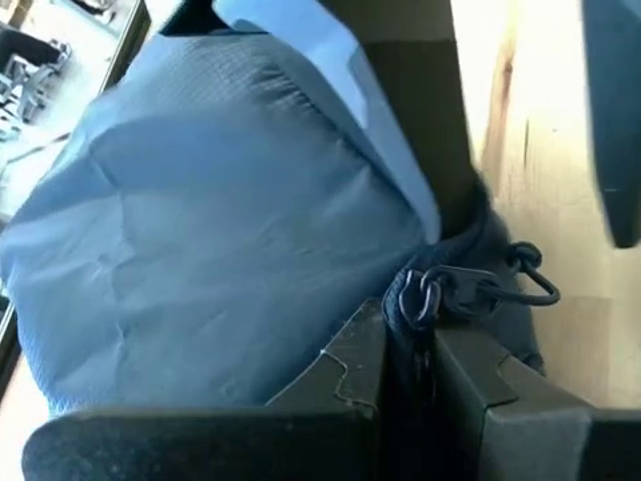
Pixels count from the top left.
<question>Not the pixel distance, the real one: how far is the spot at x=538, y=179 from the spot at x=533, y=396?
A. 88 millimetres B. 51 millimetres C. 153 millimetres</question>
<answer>C. 153 millimetres</answer>
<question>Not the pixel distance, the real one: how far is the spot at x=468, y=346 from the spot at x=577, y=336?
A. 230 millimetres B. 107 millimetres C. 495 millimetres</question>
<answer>B. 107 millimetres</answer>
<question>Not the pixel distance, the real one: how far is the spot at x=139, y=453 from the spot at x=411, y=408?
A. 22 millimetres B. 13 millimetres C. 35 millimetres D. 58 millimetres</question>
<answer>D. 58 millimetres</answer>
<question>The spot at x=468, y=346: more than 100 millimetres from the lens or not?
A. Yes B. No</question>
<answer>B. No</answer>
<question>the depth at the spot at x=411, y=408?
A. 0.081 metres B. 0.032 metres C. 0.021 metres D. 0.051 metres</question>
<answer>A. 0.081 metres</answer>
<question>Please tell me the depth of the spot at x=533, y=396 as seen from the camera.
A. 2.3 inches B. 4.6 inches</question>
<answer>A. 2.3 inches</answer>
